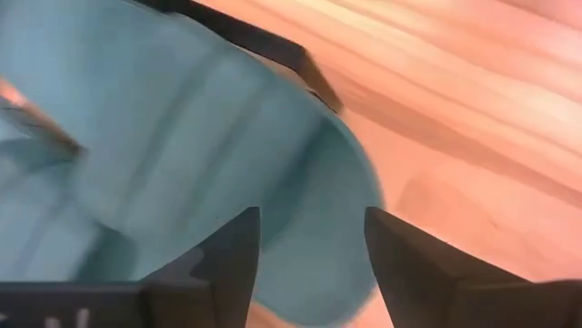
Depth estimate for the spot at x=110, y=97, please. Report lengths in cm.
15.6 cm
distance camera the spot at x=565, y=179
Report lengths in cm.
25.5 cm
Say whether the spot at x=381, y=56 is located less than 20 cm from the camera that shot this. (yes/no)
no
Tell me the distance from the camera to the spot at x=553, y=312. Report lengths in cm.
4.1 cm
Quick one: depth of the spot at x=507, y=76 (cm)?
26.6 cm
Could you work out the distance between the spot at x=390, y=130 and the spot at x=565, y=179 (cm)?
15.2 cm
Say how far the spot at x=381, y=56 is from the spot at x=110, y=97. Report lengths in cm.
24.7 cm
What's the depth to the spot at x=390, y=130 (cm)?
29.4 cm
